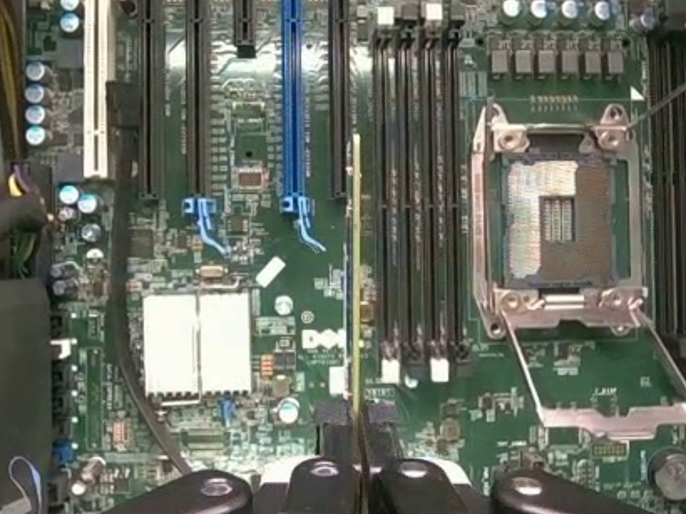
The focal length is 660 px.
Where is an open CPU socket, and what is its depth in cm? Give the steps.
Pixel: (564, 213)
Opposite edges: (534, 125), (605, 433)
Apparent size = sqrt((605 - 534)**2 + (433 - 125)**2) = 316 px
True size ~ 13.1 cm
Distance = focal length * true size / apparent size = 660 * 13.1 / 316 = 27.4 cm
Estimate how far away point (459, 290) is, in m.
0.287
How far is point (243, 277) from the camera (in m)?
0.285
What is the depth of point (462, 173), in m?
0.290
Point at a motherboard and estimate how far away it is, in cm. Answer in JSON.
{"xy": [211, 144], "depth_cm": 28.6}
